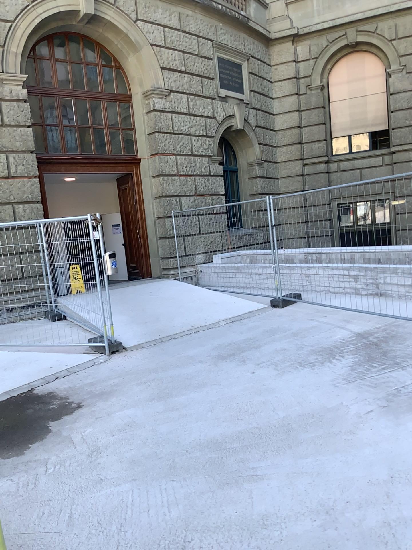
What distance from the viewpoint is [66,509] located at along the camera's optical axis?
9.30 feet

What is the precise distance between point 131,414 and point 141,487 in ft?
4.15

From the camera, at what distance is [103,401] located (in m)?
4.59

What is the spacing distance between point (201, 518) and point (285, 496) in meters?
0.51

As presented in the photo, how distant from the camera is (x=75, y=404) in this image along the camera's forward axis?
15.1ft

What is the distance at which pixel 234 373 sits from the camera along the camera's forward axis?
4.98m

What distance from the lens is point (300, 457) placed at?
10.1ft

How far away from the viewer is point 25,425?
167 inches

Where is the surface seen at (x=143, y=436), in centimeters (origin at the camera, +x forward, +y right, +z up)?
(372, -50, -136)

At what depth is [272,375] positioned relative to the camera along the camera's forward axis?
4.76m

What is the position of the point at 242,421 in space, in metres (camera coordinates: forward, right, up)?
(3.78, 0.31, -1.26)

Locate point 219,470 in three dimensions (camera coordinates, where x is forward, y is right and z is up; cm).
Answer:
(305, 9, -135)

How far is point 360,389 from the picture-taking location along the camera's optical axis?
4.11 metres

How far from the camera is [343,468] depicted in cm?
290
